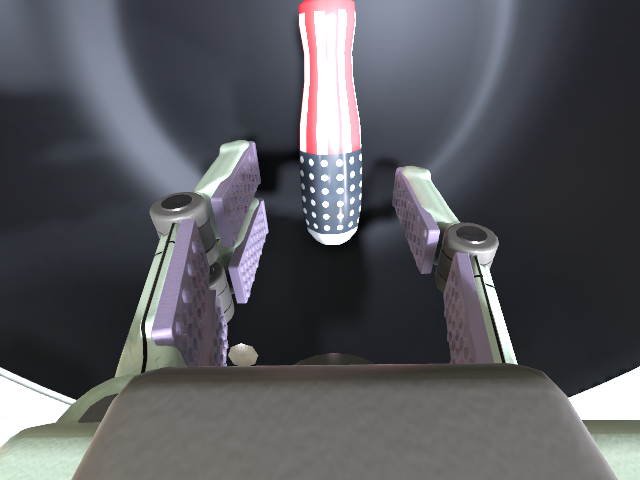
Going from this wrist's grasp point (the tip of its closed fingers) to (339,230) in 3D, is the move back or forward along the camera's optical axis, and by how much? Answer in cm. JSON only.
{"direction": "forward", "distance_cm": 2.7}

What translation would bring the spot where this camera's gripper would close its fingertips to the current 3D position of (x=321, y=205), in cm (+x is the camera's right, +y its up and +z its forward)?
(-0.3, 0.3, 2.0)

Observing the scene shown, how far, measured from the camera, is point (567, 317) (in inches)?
5.38

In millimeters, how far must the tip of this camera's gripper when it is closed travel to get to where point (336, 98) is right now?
44

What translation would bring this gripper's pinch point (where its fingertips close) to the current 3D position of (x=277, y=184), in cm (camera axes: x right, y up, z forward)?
(-2.6, 1.7, 4.5)

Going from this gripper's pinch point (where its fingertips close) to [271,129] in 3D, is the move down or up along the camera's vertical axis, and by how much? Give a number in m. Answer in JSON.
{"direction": "up", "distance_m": 0.042}

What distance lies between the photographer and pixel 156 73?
0.151m

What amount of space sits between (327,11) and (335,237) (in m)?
0.092

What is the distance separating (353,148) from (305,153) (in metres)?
0.021

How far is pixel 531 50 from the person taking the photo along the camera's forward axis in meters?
0.141

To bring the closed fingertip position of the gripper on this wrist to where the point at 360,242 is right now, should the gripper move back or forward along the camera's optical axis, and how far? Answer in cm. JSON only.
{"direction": "forward", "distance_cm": 5.4}

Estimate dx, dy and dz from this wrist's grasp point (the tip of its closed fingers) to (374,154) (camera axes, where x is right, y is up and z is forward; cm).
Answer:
(2.4, 3.1, 3.7)

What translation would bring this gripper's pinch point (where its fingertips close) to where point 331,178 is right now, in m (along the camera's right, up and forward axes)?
(0.002, 0.014, 0.013)

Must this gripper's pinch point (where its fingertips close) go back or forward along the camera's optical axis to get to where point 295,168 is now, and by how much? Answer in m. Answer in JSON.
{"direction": "forward", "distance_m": 0.041}

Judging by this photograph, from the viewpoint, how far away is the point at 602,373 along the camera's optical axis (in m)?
0.125

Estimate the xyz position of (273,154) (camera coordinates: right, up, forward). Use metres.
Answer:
(-0.024, 0.044, 0.169)

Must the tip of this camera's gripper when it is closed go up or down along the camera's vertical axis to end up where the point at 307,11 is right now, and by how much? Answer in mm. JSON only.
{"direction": "up", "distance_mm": 71}

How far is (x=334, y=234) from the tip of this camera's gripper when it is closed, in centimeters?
3.0

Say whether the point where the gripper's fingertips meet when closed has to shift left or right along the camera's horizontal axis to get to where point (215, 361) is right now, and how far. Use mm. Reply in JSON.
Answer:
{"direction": "left", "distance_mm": 31}

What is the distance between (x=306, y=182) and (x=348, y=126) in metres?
0.031
